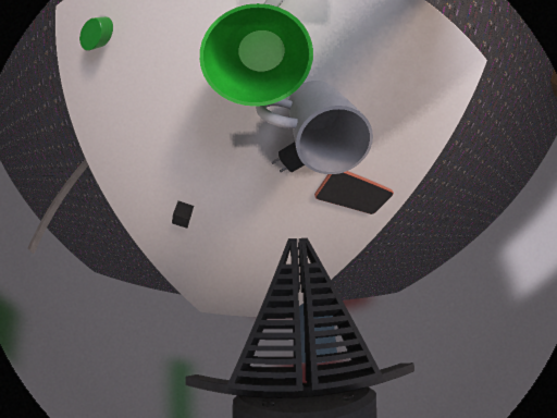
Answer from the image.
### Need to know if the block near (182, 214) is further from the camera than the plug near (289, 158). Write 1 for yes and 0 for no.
1

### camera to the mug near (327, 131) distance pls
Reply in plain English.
The mug near (327, 131) lies at roughly 22.4 cm from the camera.

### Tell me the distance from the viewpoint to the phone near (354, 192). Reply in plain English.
The estimated depth of the phone near (354, 192) from the camera is 32.0 cm.

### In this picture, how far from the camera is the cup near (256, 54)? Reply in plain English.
From the lens, the cup near (256, 54) is about 16.0 cm away.

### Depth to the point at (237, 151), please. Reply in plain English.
The z-distance from the camera to the point at (237, 151) is 26.3 cm.

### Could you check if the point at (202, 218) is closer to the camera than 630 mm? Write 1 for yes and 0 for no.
1

